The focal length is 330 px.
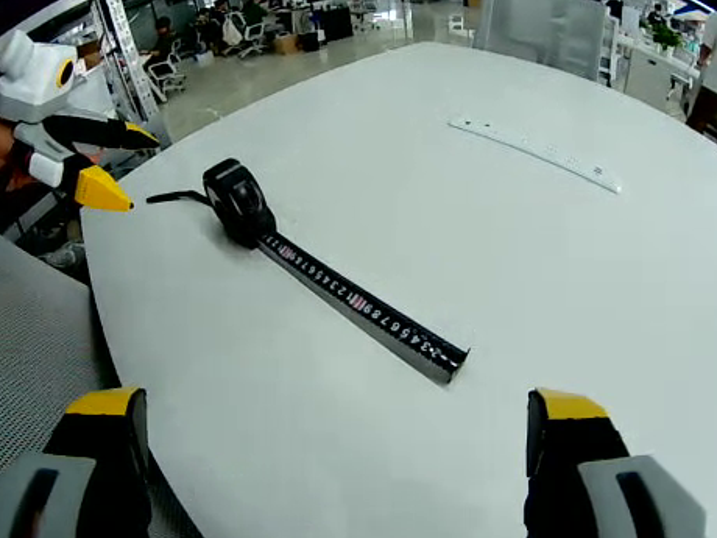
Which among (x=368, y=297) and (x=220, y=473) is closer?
(x=220, y=473)

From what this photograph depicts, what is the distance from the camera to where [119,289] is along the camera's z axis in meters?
0.328

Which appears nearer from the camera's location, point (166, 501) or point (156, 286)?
point (166, 501)

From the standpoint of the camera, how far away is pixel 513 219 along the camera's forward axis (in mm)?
343

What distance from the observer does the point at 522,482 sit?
17.8 cm

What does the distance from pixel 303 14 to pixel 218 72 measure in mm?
1589

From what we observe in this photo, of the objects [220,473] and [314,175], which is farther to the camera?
[314,175]

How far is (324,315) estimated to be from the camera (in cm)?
28.7

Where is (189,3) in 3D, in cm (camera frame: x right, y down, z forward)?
(-311.5, -498.8, 414.1)

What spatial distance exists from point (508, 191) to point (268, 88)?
349.0cm

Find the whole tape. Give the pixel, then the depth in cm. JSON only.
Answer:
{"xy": [239, 198], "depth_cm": 31.2}

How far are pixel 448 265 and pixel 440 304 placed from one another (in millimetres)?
46

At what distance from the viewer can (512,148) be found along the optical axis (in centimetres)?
43.9

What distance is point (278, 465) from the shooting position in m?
0.204

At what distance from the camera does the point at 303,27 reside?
3.998m

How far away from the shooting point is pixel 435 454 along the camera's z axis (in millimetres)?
203

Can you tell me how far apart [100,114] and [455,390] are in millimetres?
429

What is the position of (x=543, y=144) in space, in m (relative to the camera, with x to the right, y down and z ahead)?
(0.302, -0.191, 0.446)
